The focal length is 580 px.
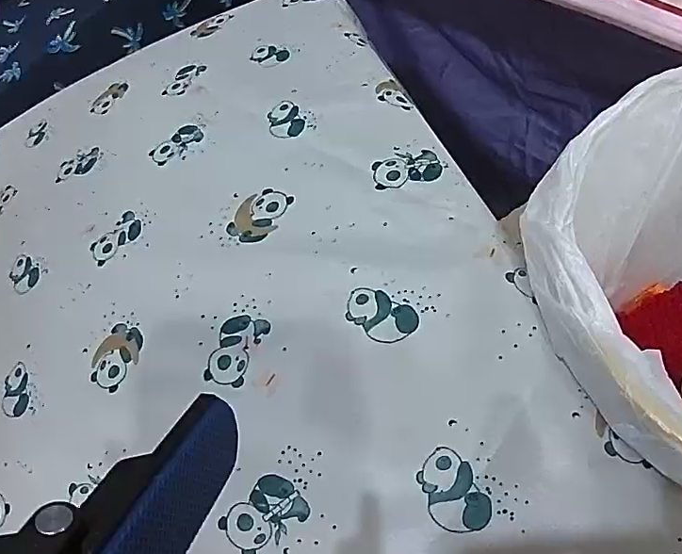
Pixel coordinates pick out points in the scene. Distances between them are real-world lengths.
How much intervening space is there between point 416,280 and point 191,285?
0.369ft

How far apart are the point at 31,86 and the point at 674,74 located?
26.06 inches

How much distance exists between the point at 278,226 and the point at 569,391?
0.522 ft

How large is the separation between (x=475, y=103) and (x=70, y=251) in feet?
1.840

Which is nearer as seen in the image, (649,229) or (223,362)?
(223,362)

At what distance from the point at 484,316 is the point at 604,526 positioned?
0.317 feet

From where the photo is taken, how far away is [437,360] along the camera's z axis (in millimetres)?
224

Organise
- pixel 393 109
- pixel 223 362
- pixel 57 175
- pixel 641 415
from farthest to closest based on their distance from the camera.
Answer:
1. pixel 57 175
2. pixel 393 109
3. pixel 223 362
4. pixel 641 415

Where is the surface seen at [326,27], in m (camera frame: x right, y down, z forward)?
(-0.016, -0.177, 0.391)

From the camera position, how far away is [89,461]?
0.796 feet

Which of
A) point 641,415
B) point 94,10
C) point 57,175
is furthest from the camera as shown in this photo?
point 94,10

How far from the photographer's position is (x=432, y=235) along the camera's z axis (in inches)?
10.25

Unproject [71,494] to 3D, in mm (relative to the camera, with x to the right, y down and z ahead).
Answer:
(-129, 100, 236)

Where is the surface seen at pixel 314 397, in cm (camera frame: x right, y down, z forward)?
(-1.2, 4.8, 23.1)

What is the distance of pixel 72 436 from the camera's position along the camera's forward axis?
252mm

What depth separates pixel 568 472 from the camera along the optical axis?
7.32 inches

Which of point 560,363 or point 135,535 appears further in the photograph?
point 560,363

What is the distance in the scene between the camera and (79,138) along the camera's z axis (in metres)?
0.388

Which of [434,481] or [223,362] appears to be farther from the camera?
[223,362]

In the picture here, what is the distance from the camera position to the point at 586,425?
0.633 ft

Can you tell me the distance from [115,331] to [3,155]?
24.7cm

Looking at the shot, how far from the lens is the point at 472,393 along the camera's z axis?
8.38 inches

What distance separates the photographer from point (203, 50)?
1.353 feet
